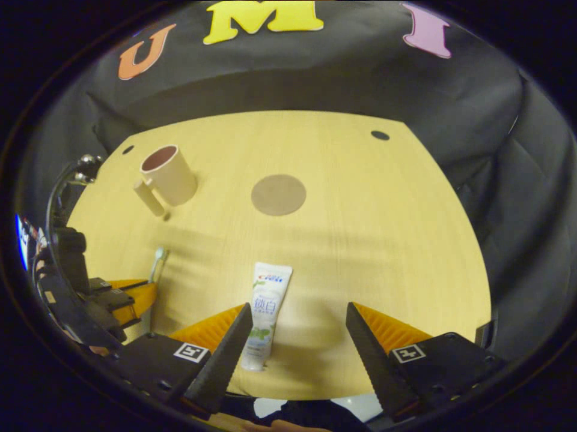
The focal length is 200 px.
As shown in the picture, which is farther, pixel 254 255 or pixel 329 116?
pixel 329 116

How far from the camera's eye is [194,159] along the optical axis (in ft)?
1.217

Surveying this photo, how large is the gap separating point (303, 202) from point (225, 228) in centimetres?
12.2

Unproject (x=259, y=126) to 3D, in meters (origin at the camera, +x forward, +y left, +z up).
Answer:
(0.445, 0.079, 0.262)

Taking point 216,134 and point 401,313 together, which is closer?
point 401,313

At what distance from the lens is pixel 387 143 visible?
39.9cm

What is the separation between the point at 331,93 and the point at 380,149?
269mm

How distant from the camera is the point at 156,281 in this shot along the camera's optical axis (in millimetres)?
218

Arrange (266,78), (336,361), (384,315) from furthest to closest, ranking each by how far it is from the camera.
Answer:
(266,78) → (336,361) → (384,315)

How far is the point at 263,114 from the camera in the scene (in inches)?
19.67

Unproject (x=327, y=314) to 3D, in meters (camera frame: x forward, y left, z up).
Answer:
(0.190, -0.043, -0.127)

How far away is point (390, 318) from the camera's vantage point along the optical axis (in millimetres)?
95

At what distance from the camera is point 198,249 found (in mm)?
248

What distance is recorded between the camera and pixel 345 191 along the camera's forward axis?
0.972ft

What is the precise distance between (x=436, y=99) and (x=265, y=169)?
59.3cm

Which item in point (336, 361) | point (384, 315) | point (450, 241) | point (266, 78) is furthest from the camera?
point (266, 78)

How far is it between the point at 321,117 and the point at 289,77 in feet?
0.576

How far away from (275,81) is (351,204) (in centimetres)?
47.4

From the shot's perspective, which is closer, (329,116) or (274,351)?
(274,351)

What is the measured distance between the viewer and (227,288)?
21.5cm

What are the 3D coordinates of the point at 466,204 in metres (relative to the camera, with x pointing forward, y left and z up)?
(0.600, -0.813, 0.068)

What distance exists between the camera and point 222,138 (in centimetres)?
41.4

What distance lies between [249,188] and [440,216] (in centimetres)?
34.0
